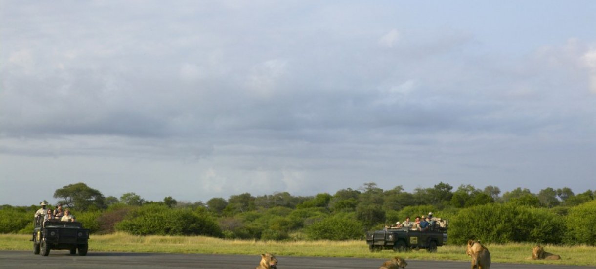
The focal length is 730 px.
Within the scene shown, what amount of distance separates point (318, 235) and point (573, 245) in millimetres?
17717

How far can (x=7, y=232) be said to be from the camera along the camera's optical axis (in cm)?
6322

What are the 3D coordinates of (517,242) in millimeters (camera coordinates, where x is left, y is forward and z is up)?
(-14051, 46781, -6892)

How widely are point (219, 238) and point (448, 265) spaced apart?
3124 centimetres

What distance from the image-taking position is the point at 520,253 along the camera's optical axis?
113 feet

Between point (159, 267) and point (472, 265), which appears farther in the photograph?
point (159, 267)

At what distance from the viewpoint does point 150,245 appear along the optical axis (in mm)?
39969

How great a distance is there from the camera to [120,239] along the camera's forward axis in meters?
49.1

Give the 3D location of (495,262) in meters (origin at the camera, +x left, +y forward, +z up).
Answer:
(-7.24, 26.84, -4.69)

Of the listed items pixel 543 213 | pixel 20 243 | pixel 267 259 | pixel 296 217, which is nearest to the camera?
pixel 267 259

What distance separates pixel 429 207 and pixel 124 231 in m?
33.0

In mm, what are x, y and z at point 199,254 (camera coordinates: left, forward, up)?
(4203, 31219, -5100)

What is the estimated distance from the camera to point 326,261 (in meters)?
26.3

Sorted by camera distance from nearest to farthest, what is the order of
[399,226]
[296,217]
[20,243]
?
[399,226]
[20,243]
[296,217]

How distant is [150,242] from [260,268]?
30675mm

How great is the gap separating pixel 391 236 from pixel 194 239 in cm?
2105

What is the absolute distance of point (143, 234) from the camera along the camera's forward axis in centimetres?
5612

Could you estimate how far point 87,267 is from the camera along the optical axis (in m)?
21.6

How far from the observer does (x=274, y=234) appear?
6059 centimetres

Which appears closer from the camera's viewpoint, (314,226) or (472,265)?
(472,265)

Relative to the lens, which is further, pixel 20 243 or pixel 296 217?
pixel 296 217

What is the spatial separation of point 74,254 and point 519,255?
1924 centimetres

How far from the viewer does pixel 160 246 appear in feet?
128
